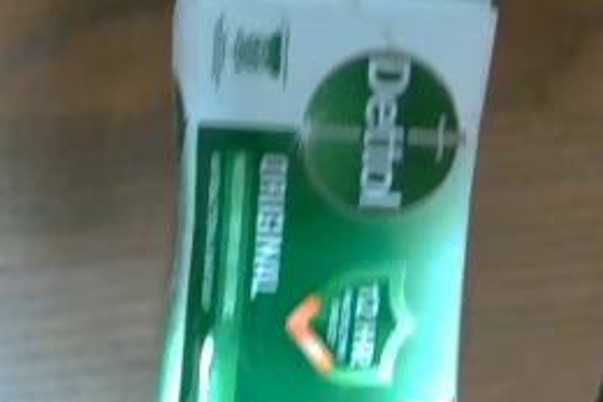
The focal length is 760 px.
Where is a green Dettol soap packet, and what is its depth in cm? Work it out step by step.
Location: (330, 56)
Edges: (183, 210), (468, 222)
Span in the image = sqrt((468 - 183)**2 + (222 - 210)**2) = 285 px
Actual span ~ 4.9 cm
Depth = focal length * actual span / span in the image = 760 * 4.9 / 285 = 13.1 cm
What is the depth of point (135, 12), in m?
0.15
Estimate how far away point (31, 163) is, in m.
0.15
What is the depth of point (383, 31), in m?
0.12
